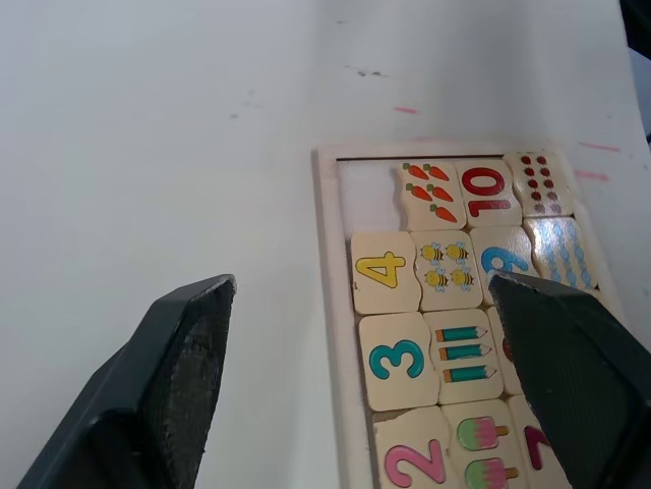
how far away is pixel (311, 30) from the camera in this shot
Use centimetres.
About 22.2cm.
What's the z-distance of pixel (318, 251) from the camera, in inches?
About 6.9in.
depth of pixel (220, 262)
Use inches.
About 6.7in.
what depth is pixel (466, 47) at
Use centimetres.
About 22.8cm.
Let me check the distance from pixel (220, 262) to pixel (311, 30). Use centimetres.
About 14.3cm.
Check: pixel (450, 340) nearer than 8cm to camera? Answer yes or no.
No.
